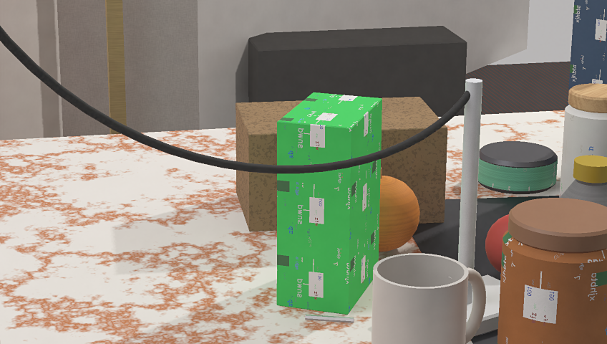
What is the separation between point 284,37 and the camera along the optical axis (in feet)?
15.141

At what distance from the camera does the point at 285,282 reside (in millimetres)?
1206

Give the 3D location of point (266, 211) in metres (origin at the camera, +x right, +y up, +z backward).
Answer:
(-0.035, -0.038, -1.380)

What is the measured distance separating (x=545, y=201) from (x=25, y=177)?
2.243ft

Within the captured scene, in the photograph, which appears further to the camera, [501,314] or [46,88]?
[46,88]

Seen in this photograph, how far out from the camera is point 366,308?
1.211m

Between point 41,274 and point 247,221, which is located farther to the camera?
point 247,221

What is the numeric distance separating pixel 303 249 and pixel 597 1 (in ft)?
1.539

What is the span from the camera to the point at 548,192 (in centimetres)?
150.6

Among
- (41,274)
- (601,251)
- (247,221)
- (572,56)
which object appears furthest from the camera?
(572,56)

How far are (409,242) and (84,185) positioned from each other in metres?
0.369

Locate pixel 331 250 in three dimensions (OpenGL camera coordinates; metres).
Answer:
(0.023, -0.064, -1.184)

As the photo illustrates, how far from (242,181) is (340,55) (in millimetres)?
3106

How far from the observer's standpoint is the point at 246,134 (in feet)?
4.503

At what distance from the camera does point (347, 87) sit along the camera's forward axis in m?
4.544

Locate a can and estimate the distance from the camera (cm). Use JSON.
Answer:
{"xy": [517, 167], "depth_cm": 148.6}

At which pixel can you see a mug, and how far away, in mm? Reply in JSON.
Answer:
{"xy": [424, 304], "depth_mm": 1019}

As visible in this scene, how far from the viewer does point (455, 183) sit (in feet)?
5.031

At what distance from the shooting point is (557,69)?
19.610ft
